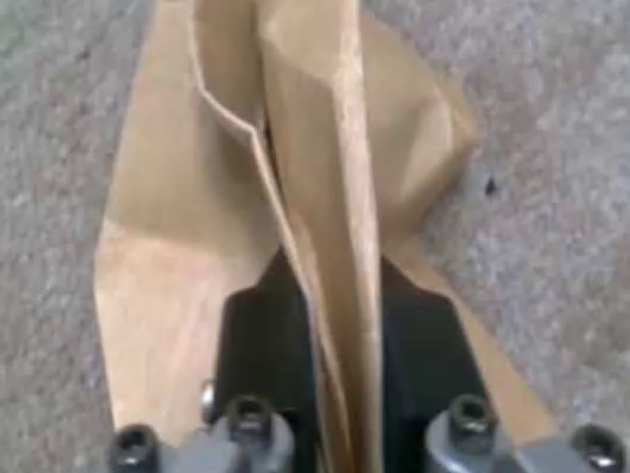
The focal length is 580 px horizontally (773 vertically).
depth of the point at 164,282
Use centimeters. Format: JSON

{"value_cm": 15}

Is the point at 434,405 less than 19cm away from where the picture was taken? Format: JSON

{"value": true}

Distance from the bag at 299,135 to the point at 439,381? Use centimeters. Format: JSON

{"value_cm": 5}

